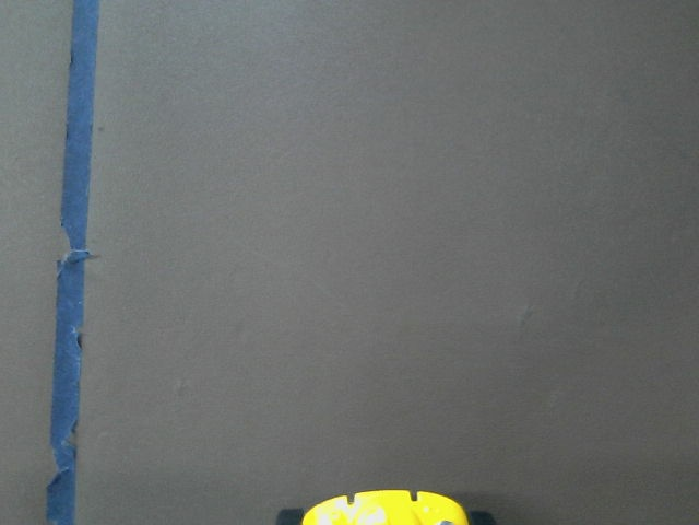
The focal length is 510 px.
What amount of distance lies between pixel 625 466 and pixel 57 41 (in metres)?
0.262

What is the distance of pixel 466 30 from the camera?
7.58 inches

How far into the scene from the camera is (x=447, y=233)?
18.5cm

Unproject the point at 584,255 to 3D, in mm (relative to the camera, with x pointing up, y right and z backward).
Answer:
(4, 85, -184)

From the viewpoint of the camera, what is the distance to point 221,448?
179 millimetres

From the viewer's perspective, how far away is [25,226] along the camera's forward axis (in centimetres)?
18.8

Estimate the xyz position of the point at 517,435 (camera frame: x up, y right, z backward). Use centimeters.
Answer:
(-6.0, 5.9, -17.8)

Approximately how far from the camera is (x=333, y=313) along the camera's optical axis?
18.3cm

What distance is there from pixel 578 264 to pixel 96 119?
0.612 ft

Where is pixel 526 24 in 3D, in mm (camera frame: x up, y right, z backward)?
(91, 67, -192)

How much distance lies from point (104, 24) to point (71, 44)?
15 millimetres

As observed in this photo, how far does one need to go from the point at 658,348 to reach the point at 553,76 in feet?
0.348

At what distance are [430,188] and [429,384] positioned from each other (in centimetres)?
7.1

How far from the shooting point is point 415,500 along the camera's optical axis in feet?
0.479

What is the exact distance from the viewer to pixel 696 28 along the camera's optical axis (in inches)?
7.52

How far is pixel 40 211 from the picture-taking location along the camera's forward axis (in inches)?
7.43

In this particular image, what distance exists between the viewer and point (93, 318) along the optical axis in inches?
7.27

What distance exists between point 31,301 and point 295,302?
0.318 ft
